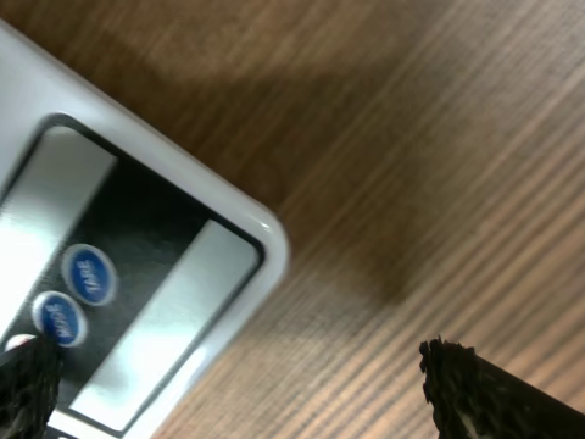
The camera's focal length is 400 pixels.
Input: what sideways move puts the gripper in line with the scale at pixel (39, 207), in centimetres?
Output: left by 4.4 centimetres
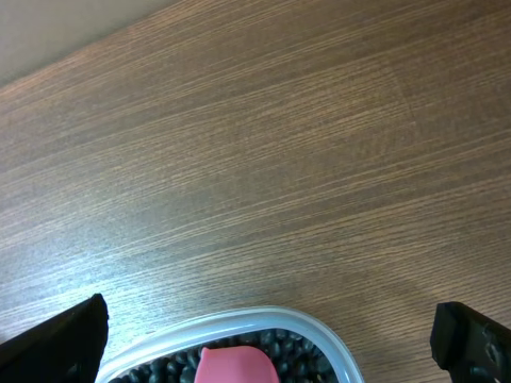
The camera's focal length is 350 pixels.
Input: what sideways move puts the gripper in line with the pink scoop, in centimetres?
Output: left by 2.2 centimetres
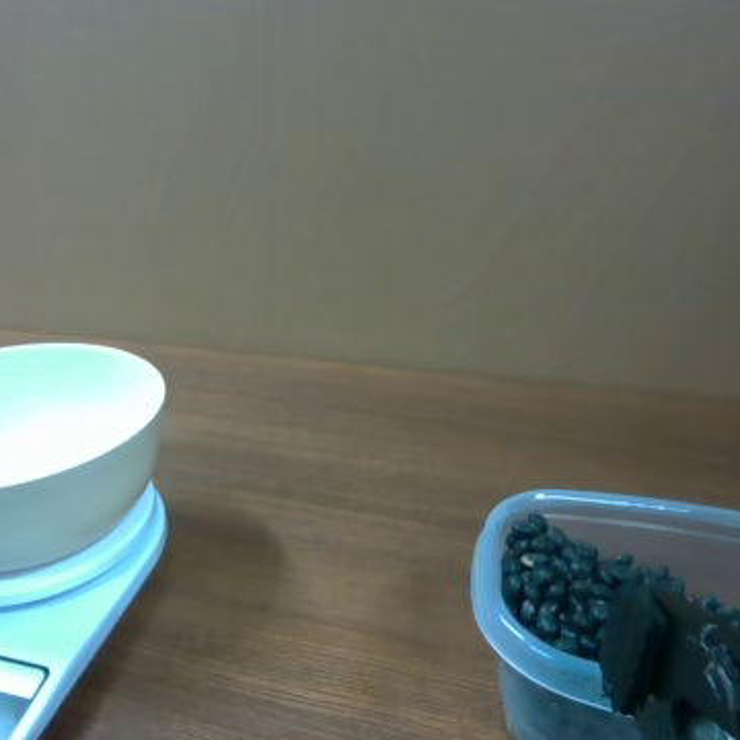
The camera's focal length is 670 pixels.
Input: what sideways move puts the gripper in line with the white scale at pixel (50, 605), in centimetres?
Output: left by 12.4 centimetres
